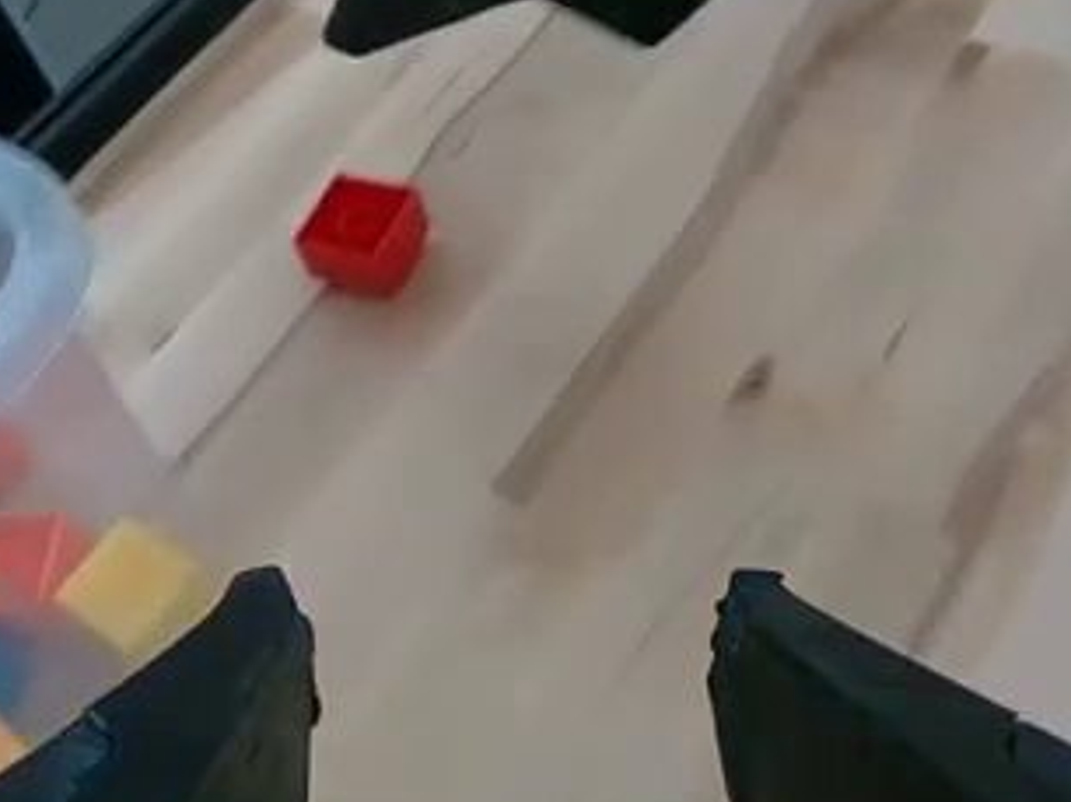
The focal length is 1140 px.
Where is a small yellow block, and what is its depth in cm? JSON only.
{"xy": [134, 590], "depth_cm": 29.9}
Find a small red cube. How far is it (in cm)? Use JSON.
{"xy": [358, 239], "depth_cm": 37.0}
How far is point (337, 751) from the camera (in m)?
0.295
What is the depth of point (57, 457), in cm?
26.6
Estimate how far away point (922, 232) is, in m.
0.340
